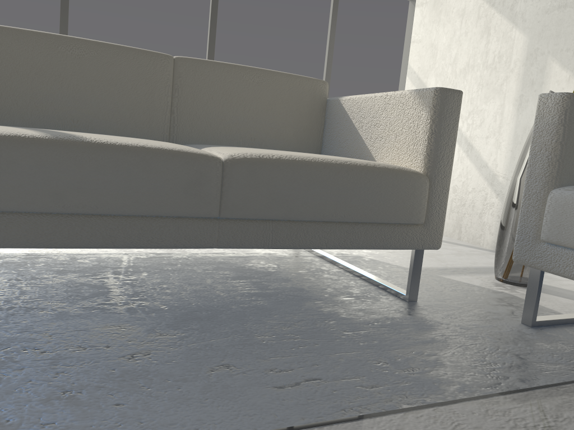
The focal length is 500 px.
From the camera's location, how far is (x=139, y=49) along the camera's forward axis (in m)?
1.54

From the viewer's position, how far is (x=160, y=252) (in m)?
1.68

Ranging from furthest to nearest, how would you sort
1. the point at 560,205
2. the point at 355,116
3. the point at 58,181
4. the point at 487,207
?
the point at 487,207 → the point at 355,116 → the point at 560,205 → the point at 58,181

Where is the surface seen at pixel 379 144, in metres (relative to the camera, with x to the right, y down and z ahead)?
(0.28, -0.22, 1.52)

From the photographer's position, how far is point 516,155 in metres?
2.30

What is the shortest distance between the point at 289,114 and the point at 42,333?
1117 millimetres

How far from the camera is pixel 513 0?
2.34 meters

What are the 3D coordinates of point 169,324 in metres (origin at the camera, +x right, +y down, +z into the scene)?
(-0.25, 0.23, 1.05)

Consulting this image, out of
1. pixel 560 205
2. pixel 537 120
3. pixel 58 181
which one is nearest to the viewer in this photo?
pixel 58 181

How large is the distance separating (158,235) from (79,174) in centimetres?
20

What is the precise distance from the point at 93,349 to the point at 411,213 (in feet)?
2.71

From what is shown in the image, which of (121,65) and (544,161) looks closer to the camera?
(544,161)

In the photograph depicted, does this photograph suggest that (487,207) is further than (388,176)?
Yes

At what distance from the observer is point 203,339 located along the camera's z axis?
3.25 feet

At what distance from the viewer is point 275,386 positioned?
82 centimetres

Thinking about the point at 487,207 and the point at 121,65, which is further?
the point at 487,207

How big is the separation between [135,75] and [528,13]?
180 cm

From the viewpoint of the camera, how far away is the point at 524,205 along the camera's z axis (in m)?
1.28

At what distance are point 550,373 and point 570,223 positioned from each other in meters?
0.36

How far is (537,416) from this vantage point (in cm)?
42

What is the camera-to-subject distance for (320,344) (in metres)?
1.02

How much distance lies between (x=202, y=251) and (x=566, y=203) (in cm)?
114

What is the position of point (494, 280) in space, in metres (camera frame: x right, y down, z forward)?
(0.74, 0.23, 1.76)
